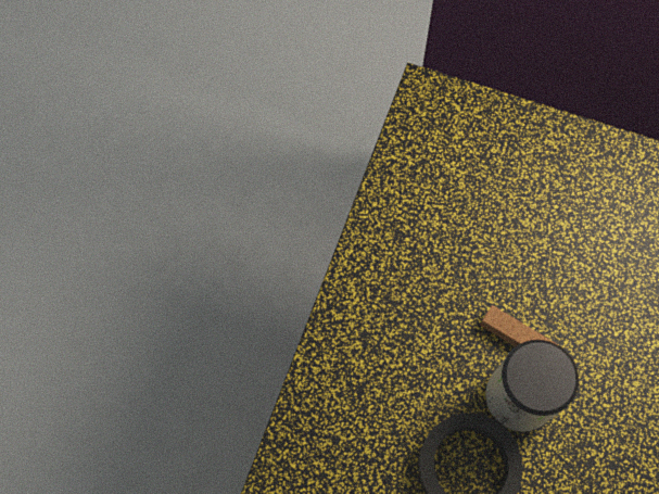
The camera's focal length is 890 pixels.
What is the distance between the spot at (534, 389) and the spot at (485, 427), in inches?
3.8 in.

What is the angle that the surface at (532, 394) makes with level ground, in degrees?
0°.

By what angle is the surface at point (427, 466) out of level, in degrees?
0°.

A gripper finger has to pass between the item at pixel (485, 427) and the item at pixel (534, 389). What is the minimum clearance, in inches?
0.2 in.

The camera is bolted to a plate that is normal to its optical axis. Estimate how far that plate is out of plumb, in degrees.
70°.

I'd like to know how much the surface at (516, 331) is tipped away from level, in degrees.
1°.

